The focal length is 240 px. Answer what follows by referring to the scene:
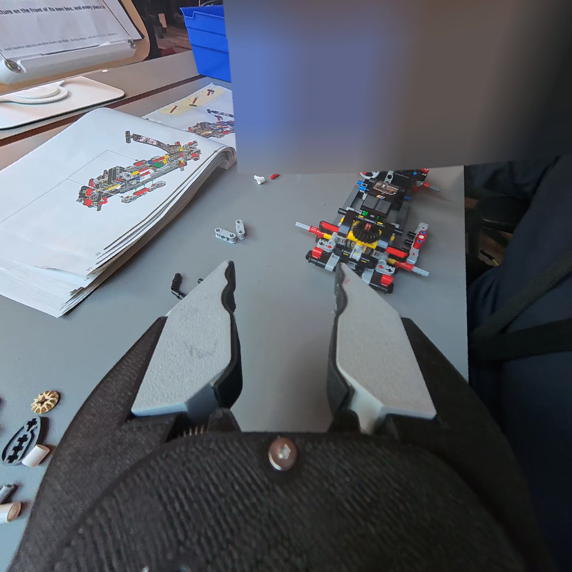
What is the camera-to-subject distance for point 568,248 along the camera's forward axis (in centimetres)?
16.7

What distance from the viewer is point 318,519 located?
4.1cm

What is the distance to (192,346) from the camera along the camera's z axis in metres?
0.079

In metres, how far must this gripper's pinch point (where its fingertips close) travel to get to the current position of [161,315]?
0.112

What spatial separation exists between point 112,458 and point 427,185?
15.32 inches

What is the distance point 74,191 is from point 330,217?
0.918 feet

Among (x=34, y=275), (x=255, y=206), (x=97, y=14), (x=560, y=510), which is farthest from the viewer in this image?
(x=97, y=14)

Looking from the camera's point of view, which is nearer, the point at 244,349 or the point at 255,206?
the point at 244,349

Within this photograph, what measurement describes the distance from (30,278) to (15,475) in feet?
0.464

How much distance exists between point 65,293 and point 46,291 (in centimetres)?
1.5

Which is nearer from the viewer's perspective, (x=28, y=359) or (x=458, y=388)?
(x=458, y=388)

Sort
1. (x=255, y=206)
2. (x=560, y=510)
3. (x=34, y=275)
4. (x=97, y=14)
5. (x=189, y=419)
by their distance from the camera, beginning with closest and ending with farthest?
(x=189, y=419) → (x=560, y=510) → (x=34, y=275) → (x=255, y=206) → (x=97, y=14)

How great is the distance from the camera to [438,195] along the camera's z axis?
1.107 feet

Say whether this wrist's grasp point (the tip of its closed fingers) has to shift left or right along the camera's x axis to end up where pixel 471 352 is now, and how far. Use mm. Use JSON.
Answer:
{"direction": "right", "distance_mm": 167}

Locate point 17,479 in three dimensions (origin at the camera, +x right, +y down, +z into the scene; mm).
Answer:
(-141, 102, 126)

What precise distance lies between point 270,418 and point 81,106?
21.98 inches

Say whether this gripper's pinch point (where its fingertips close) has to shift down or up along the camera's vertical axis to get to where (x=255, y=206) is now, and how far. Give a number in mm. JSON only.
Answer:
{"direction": "up", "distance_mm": 79}

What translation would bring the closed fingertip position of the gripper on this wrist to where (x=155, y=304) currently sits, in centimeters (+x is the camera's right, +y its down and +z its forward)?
(-10.7, 3.0, 4.3)

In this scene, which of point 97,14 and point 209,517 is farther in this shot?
point 97,14

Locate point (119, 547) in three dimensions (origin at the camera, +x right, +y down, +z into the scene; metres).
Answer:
(-0.027, 0.042, 0.039)

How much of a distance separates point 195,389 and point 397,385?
0.184 ft

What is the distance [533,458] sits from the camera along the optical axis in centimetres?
16.2

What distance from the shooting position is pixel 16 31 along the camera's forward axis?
0.285 m

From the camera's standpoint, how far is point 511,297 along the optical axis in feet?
0.635

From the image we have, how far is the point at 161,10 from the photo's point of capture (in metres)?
2.157

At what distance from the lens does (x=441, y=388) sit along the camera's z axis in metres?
0.067

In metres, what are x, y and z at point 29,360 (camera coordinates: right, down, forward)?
(-0.173, 0.050, 0.162)
